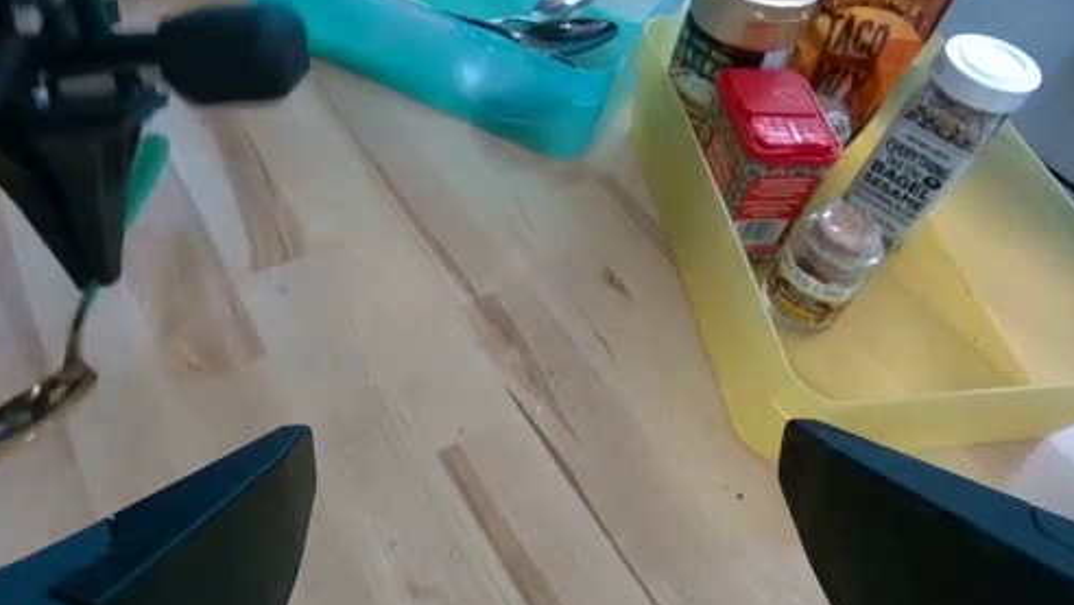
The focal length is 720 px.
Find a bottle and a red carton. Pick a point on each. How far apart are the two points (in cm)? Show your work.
Bottle: pixel (985, 73), depth: about 32.4 cm
Red carton: pixel (771, 147), depth: about 32.2 cm
Offset across the image: about 10.6 cm
Depth offset = 32.4 - 32.2 = 0.2 cm
Distance = sqrt(offset across the image^2 + depth offset^2) = sqrt(10.6^2 + 0.2^2) = 10.6 cm
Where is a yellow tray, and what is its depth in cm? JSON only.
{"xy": [1005, 335], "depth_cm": 37.7}
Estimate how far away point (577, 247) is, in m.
0.384
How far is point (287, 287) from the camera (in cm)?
35.1
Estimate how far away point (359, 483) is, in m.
0.297
